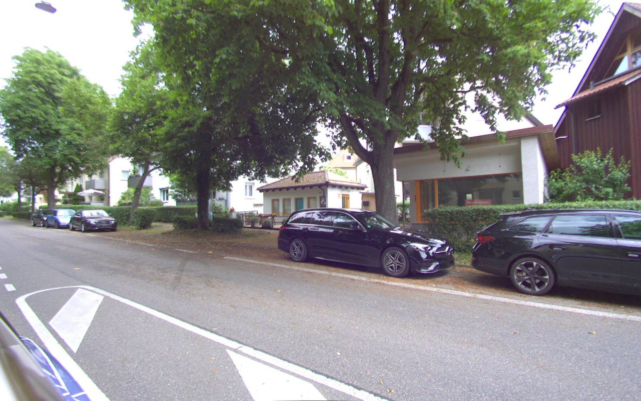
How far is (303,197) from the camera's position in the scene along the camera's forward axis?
22.7m

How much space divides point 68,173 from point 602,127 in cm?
4375

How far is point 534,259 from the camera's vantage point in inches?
223

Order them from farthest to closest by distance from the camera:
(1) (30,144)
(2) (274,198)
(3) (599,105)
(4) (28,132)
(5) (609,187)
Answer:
1. (1) (30,144)
2. (4) (28,132)
3. (2) (274,198)
4. (3) (599,105)
5. (5) (609,187)

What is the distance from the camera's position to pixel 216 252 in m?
10.9

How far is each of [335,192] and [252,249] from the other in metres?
11.2

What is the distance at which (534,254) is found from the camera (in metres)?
5.73

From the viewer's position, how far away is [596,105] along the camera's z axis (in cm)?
1362

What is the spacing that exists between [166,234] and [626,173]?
19894 millimetres

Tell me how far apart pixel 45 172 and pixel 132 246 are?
3325 cm

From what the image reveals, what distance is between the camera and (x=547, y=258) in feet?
18.3

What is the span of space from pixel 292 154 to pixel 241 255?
5.29 meters

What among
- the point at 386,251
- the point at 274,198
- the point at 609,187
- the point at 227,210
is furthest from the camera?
the point at 227,210

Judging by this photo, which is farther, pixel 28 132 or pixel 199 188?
pixel 28 132

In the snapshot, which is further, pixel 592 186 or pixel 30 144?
pixel 30 144

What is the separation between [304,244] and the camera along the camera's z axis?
871cm

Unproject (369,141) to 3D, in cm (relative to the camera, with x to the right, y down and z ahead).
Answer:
(200, -209, 1233)

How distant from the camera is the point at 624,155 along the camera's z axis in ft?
39.9

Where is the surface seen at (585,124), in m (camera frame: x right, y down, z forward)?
(11.11, -3.00, 13.69)

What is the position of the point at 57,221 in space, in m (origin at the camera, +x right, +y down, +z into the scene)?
(-18.47, 1.50, 23.84)

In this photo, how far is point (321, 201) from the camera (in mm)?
21569

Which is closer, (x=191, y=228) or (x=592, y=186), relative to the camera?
(x=592, y=186)

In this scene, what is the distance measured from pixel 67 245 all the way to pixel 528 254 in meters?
15.6
